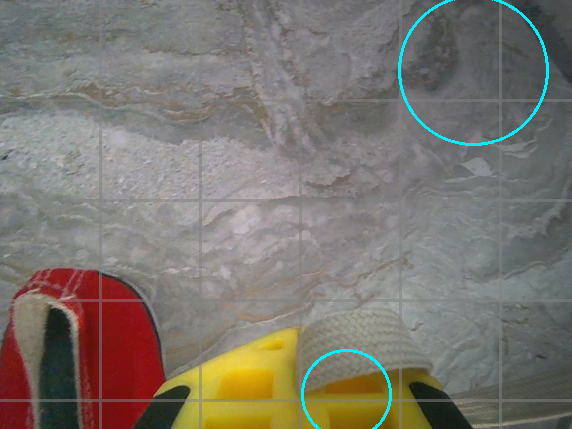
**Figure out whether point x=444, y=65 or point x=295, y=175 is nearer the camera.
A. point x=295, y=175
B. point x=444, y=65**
A

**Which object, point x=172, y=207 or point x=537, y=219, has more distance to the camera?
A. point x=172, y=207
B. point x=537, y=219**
B

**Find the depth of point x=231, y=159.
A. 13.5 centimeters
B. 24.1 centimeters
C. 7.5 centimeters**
B

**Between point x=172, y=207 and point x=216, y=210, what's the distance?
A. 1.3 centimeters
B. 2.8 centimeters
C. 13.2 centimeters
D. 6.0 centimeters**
B

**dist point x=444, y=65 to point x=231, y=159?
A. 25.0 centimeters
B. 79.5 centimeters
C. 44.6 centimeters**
A

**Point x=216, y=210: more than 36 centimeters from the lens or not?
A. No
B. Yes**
A

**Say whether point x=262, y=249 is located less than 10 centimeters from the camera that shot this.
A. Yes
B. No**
B

